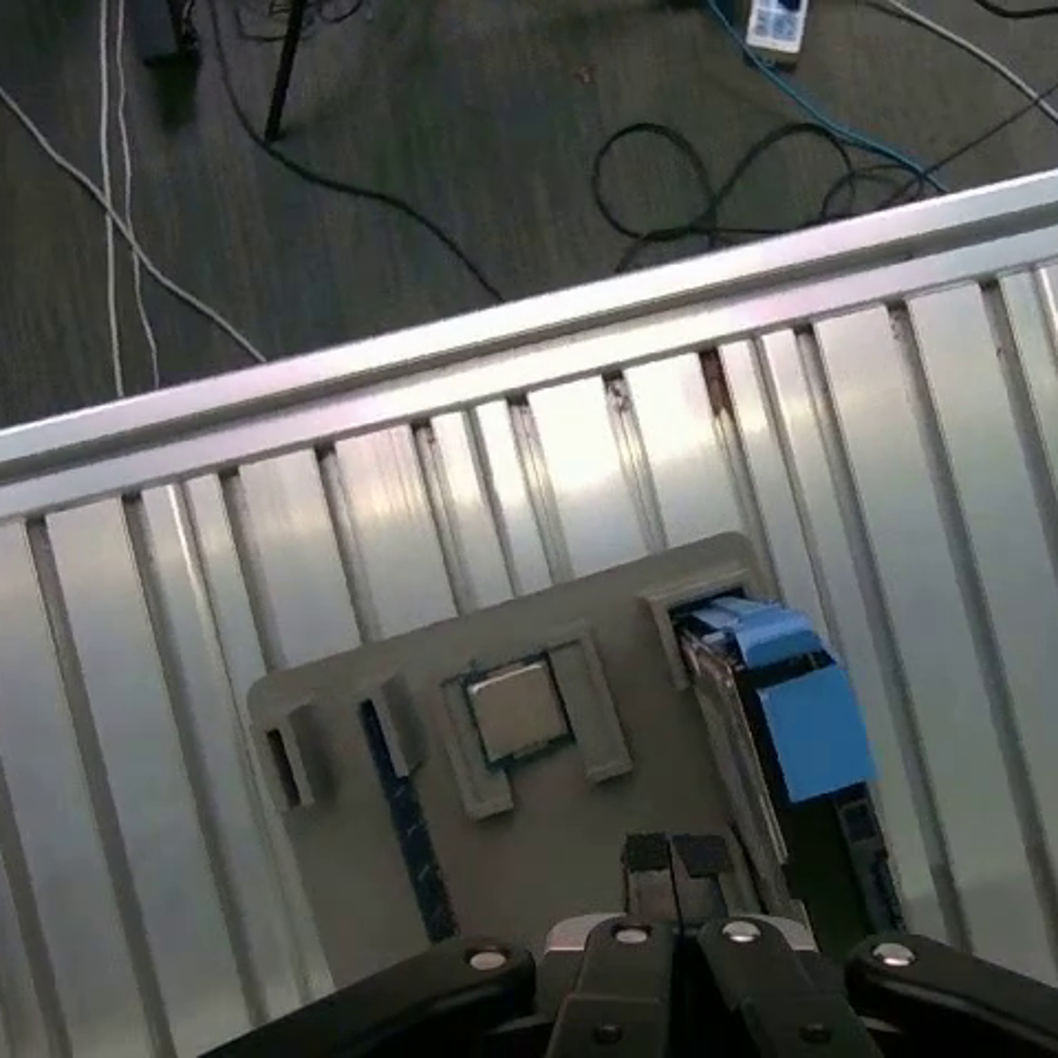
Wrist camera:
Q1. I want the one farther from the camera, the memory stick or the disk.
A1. memory stick

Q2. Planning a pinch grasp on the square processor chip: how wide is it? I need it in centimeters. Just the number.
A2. 3.2

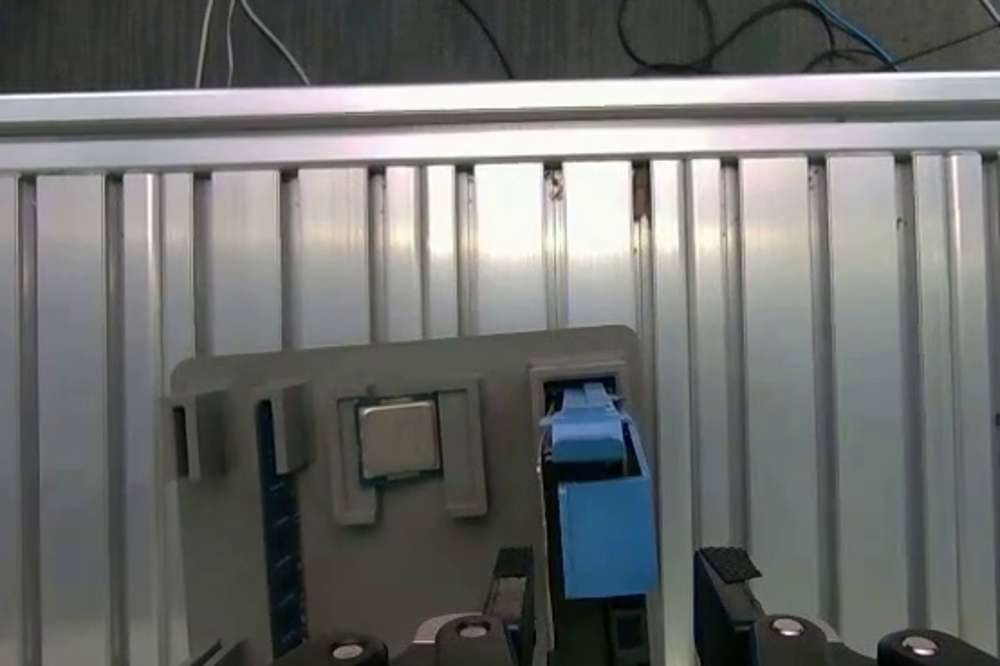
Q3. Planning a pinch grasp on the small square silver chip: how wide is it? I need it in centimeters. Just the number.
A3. 3.2

